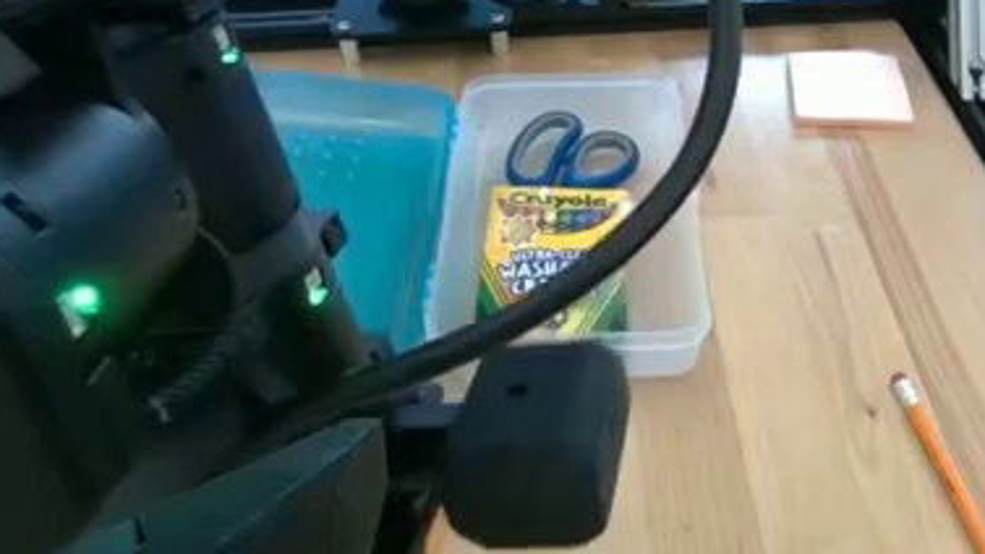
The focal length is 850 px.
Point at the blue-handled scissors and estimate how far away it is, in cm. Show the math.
Location: (555, 158)
Edge pixels: (513, 146), (639, 153)
Size in the image = √((639 - 513)² + (153 - 146)²) = 126 px
Real size ≈ 7.7 cm
Distance = focal length · real size / size in the image = 850 · 7.7 / 126 = 51.9 cm
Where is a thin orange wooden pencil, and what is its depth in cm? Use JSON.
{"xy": [915, 419], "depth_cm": 39.2}
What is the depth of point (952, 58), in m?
0.578
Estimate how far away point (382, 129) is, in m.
0.524
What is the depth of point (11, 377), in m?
0.112
